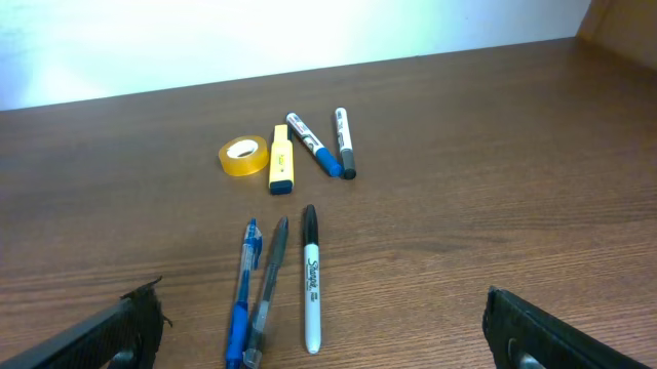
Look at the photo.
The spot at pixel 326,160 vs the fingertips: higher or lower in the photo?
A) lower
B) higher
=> B
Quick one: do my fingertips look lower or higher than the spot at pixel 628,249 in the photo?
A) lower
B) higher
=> A
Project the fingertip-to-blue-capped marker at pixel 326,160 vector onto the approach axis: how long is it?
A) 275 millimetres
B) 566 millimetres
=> A
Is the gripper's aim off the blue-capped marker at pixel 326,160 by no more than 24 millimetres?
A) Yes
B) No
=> B
